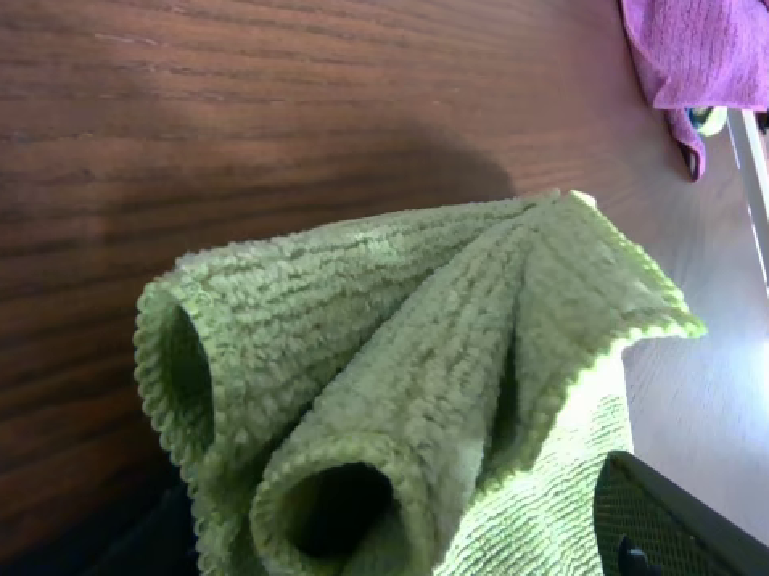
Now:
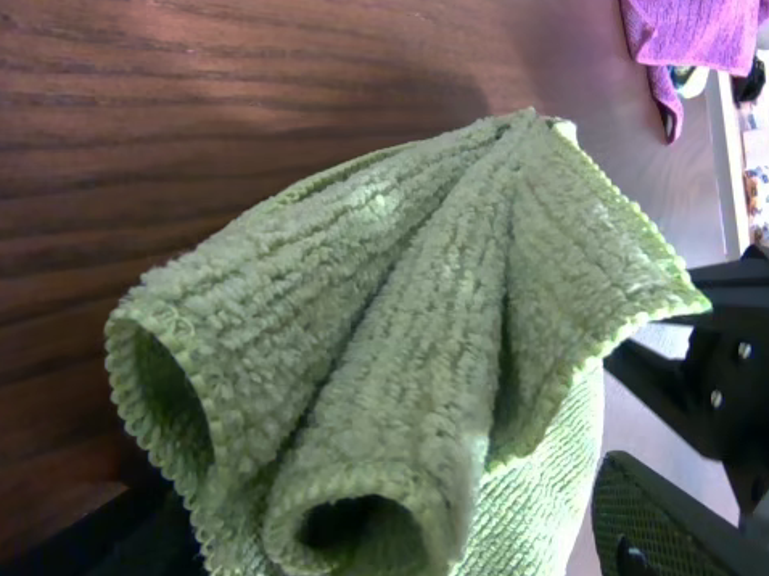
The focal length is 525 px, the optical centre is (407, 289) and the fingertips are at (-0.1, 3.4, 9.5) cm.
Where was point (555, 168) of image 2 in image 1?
[567, 220]
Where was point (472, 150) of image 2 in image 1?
[496, 219]
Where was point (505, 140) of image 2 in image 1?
[528, 212]
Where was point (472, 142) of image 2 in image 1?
[497, 212]
